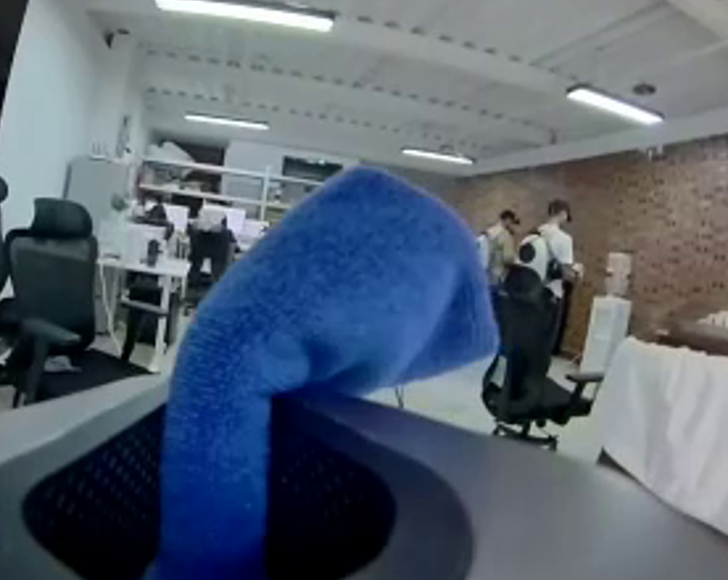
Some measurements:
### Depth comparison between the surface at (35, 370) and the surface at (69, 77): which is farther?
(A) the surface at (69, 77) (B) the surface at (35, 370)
(A) the surface at (69, 77)

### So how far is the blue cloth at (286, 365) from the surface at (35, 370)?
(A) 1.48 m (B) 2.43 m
(A) 1.48 m

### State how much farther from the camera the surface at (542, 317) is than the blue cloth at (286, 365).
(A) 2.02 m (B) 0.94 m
(A) 2.02 m

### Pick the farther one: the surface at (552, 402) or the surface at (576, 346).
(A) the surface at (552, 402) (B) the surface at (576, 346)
(B) the surface at (576, 346)

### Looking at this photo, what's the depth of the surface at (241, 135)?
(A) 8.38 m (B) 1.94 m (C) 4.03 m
(C) 4.03 m

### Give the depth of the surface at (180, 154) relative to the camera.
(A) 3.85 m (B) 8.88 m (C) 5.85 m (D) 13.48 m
(A) 3.85 m

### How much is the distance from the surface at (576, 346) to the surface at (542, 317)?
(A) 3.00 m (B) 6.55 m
(A) 3.00 m

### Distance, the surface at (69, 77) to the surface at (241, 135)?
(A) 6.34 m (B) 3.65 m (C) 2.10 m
(C) 2.10 m

